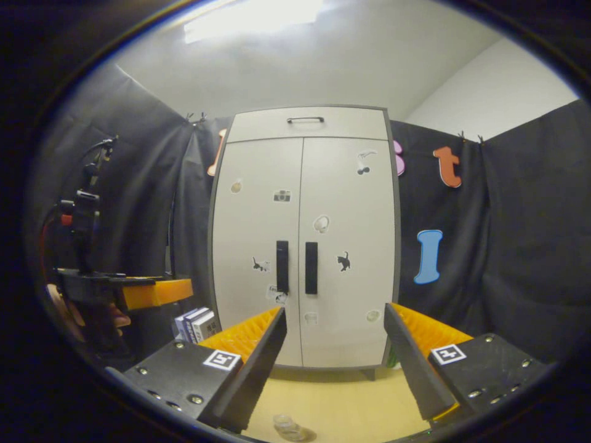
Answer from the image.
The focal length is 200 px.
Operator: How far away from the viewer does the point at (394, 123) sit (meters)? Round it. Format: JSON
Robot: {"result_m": 0.88}
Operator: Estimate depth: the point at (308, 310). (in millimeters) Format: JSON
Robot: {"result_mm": 473}
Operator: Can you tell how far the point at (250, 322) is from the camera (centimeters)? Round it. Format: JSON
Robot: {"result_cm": 12}
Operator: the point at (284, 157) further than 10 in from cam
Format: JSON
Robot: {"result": true}
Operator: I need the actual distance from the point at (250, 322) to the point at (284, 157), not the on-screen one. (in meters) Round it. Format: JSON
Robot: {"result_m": 0.50}
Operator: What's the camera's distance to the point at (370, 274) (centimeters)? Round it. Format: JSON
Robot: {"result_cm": 46}
